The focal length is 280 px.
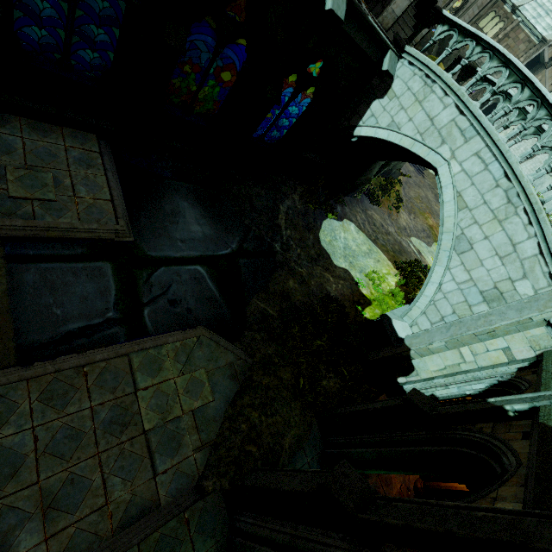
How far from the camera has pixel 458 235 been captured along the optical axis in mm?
8477

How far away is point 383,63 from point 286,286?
8.00m

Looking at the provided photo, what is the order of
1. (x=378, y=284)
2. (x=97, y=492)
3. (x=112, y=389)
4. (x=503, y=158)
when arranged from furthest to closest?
(x=378, y=284) > (x=503, y=158) > (x=112, y=389) > (x=97, y=492)

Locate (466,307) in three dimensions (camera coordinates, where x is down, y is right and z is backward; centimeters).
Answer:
(97, 584, -847)

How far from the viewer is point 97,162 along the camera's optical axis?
7469 mm

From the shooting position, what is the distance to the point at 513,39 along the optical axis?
33.2 meters

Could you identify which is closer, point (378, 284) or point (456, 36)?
point (456, 36)

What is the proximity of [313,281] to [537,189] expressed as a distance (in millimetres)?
38361

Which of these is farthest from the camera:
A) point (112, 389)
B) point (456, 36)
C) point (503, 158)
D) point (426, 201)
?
point (426, 201)

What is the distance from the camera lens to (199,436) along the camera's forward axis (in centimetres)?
601

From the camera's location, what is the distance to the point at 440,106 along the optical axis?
8570 millimetres

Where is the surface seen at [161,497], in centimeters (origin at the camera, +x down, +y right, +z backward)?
(413, -213, -515)

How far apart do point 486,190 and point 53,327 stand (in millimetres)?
11333

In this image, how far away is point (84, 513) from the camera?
4.48 m

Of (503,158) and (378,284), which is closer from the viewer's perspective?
(503,158)

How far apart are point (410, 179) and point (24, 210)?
3349cm

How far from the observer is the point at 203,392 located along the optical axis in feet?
21.2

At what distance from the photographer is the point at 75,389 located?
510cm

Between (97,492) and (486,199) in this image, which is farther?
(486,199)

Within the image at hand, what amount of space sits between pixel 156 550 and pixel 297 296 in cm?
741

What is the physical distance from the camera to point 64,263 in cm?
615

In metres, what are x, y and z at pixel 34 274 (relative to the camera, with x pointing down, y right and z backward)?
(-0.03, -5.00, -5.71)

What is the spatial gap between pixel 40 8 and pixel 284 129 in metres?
20.8
